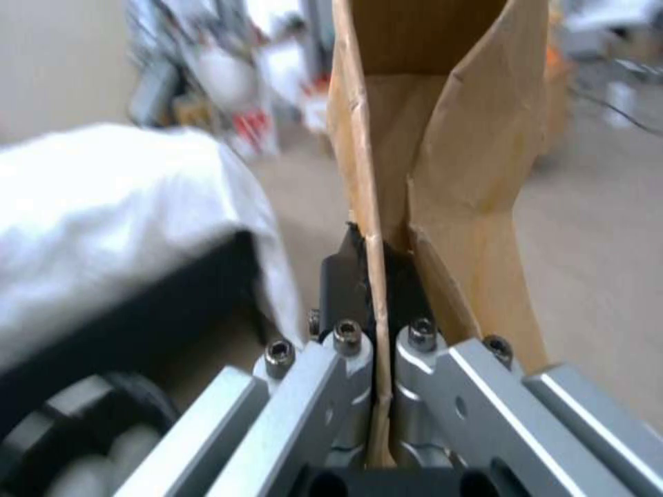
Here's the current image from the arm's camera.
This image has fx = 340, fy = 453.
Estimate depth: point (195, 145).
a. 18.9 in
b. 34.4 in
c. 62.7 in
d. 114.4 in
b
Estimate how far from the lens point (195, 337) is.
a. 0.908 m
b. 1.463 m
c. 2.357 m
a
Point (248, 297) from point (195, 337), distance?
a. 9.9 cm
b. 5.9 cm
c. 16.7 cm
c
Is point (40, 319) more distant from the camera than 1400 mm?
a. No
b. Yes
a
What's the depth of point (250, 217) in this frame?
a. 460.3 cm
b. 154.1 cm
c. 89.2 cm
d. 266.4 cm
c
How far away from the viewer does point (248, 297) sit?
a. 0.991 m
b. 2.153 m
a
